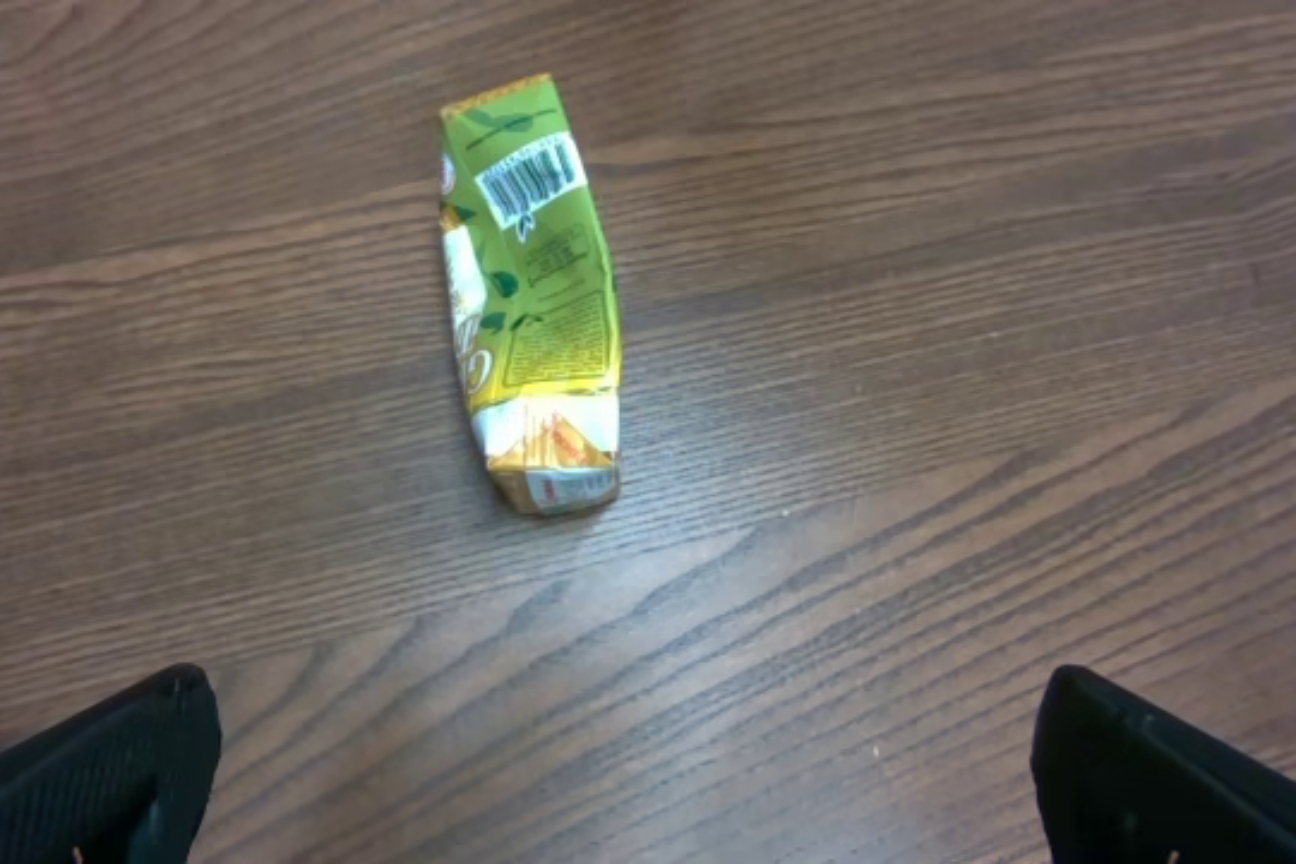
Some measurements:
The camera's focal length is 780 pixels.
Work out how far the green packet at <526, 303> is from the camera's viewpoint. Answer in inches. 9.3 in.
